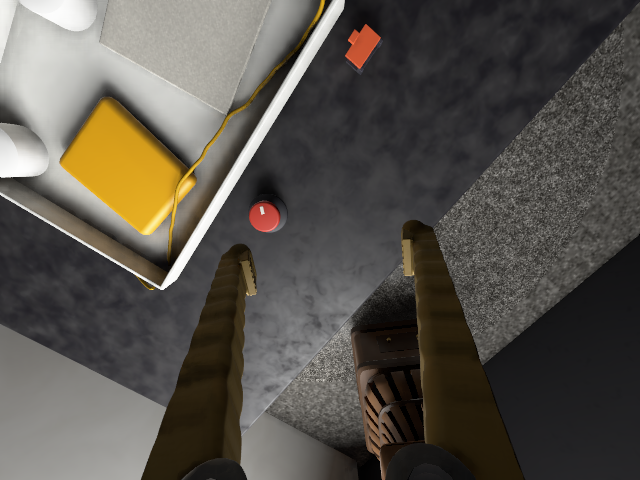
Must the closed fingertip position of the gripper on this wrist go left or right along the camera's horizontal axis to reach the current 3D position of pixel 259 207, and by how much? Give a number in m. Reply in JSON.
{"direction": "left", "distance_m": 0.113}

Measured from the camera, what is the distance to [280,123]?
0.420 m

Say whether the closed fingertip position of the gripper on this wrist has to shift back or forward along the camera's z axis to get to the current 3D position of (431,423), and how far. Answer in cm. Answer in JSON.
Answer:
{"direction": "back", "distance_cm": 17.3}

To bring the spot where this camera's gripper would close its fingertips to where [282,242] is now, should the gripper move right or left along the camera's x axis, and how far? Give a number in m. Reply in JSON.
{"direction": "left", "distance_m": 0.082}

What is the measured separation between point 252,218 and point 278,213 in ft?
0.157

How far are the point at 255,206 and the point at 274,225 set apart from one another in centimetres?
4.7

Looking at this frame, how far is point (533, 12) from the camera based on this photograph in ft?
1.207

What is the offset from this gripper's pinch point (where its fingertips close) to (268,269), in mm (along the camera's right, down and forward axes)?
(-114, 51, 269)

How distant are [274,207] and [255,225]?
0.160 ft

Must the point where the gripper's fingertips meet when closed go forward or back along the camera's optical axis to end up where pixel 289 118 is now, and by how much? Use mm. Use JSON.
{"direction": "forward", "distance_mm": 184}

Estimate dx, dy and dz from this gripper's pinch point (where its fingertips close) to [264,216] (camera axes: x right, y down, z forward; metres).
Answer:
(-0.106, -0.053, 0.195)

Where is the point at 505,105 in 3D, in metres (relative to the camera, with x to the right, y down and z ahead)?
(0.315, -0.228, 0.406)

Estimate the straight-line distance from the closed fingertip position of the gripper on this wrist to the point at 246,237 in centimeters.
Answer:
29.4

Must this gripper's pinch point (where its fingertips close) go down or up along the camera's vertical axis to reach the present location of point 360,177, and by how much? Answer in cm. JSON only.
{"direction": "up", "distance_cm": 12.7}

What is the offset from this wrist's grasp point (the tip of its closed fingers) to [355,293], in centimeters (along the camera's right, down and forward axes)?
(7.0, 10.4, 28.3)

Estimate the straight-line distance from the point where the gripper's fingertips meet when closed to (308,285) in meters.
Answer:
0.293

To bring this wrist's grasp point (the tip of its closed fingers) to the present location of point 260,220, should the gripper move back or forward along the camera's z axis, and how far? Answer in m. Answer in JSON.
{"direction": "forward", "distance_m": 0.197}

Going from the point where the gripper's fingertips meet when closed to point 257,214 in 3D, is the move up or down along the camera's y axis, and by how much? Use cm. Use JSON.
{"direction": "up", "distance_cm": 5.7}

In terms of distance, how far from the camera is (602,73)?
3.335 ft

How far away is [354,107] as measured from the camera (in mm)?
410
